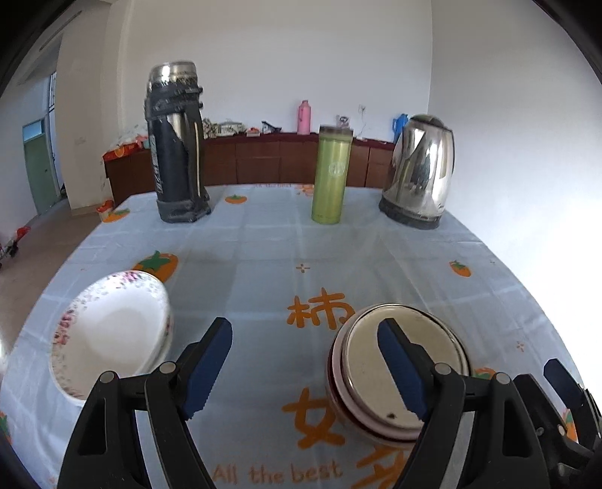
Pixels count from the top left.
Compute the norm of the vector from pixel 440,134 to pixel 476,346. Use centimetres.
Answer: 40.9 cm
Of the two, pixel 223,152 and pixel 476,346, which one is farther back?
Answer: pixel 223,152
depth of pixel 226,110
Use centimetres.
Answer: 195.7 cm
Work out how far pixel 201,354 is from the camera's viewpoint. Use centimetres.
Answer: 8.2 cm
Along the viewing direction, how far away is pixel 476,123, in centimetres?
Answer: 132.9 cm
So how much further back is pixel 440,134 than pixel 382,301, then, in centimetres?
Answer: 8.5 cm
